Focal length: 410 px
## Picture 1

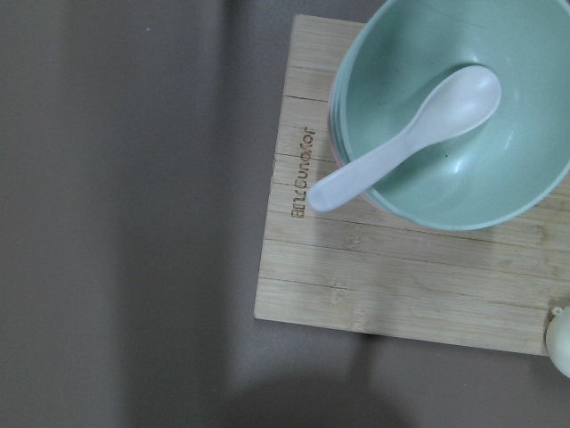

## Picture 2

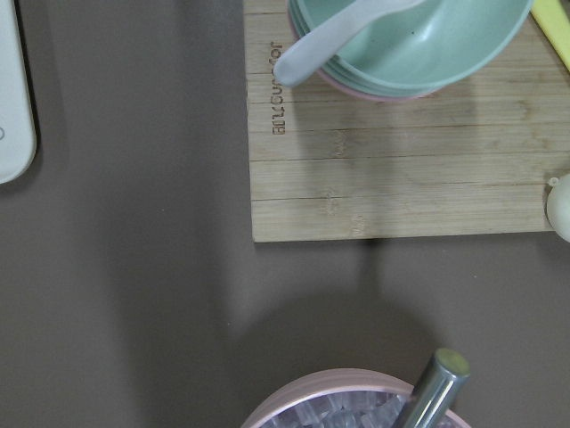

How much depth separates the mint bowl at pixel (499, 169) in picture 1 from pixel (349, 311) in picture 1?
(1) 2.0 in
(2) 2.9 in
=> (2) 2.9 in
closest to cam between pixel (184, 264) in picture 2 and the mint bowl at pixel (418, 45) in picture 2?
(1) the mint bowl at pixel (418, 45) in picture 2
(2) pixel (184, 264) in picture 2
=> (1) the mint bowl at pixel (418, 45) in picture 2
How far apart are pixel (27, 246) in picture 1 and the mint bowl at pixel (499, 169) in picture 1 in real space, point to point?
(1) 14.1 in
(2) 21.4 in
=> (1) 14.1 in
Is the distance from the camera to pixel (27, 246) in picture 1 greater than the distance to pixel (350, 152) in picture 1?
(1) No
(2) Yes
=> (2) Yes
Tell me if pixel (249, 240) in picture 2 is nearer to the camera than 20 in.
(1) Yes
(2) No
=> (1) Yes
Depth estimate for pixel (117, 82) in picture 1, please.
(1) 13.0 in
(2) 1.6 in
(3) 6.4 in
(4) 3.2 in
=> (1) 13.0 in
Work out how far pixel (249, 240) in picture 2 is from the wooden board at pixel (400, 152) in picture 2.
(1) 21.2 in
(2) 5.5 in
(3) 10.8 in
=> (2) 5.5 in
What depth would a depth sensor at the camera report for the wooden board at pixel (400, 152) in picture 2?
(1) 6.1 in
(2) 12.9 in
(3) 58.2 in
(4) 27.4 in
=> (2) 12.9 in
